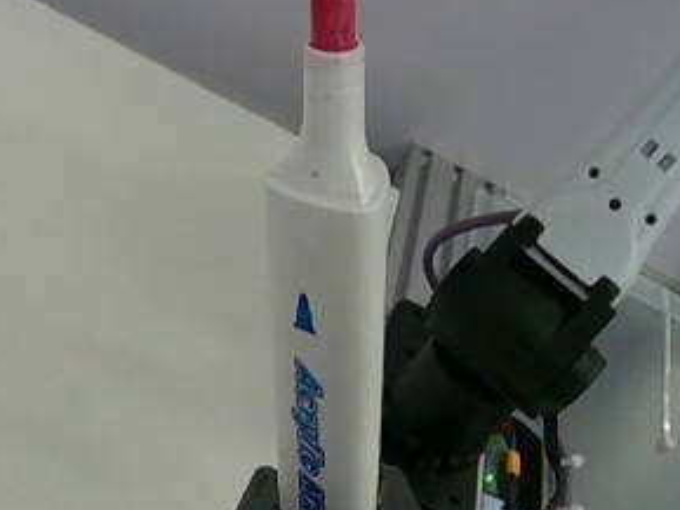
**Give me the depth of point [132, 412]. Use centimeters. Answer in JSON.**
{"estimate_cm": 46.4}

**How far is point [589, 266] from me, looking through this camera, in centimeters? Answer in JSON.**
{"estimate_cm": 43.9}

**What's the straight distance from point [104, 104] over to point [542, 271], in centimeters? Answer in JSON.**
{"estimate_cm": 33.9}

**How far away does point [485, 457] sit from the point where this was shot, in centimeters? Answer in JSON.**
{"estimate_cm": 55.5}

**How far does point [175, 191] sit from point [309, 466], in centimeters? Answer in JSON.**
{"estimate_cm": 51.7}

**Pick the farther one: point [104, 104] or point [309, 466]. Answer in JSON.**
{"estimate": "point [104, 104]"}

**Point [175, 191] or point [542, 271]: which one is nearer the camera? Answer in JSON.**
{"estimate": "point [542, 271]"}

